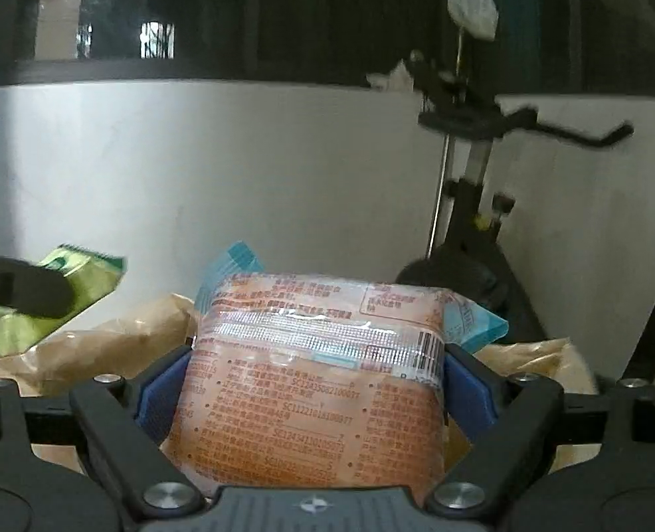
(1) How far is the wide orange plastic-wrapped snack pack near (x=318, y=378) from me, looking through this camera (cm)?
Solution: 11.8 cm
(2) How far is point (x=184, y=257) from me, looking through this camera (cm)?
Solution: 123.1 cm
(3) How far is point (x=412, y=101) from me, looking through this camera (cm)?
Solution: 145.9 cm
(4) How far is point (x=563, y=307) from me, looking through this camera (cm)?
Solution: 120.3 cm
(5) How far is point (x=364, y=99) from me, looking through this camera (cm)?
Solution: 138.7 cm
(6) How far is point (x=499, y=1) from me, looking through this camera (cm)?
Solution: 147.5 cm
